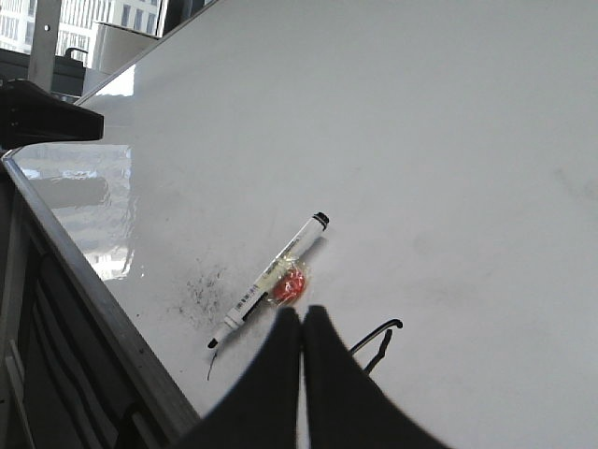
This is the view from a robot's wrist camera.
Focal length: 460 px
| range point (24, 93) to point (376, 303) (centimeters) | 31.5 |
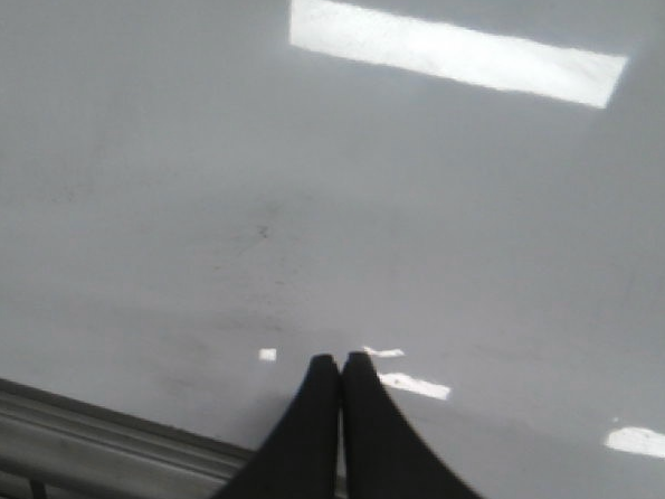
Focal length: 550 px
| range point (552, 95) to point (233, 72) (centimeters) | 9.8 |
